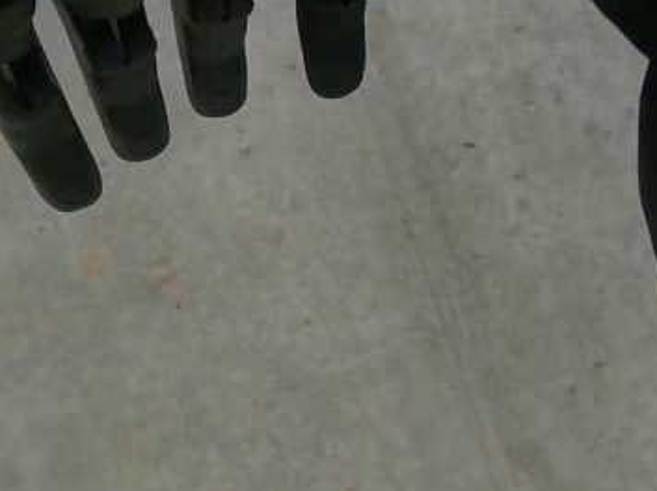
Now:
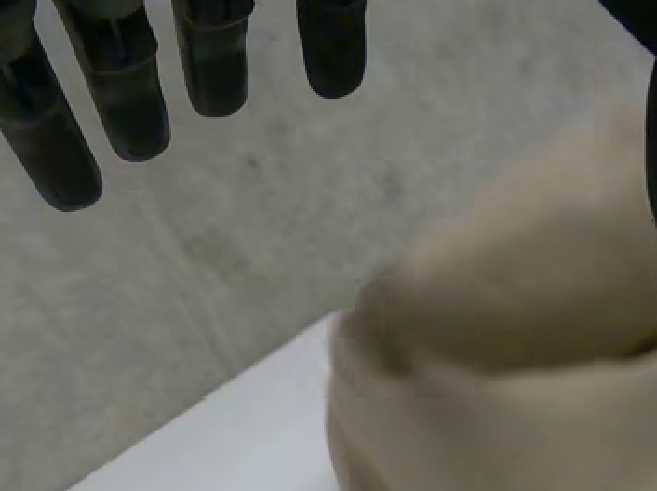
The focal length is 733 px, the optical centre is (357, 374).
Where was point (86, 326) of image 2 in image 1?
out of view
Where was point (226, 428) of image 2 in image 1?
out of view
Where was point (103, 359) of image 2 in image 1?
out of view
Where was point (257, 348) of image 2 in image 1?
out of view
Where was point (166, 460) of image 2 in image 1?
out of view
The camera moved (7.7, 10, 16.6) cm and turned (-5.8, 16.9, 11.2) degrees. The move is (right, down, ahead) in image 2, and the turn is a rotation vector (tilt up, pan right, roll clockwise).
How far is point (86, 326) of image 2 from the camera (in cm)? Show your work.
Same point in image 1: out of view, so can't triangulate
Depth ≈ 58.3 cm
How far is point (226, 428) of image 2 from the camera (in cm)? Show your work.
Same point in image 1: out of view, so can't triangulate
Depth ≈ 56.6 cm
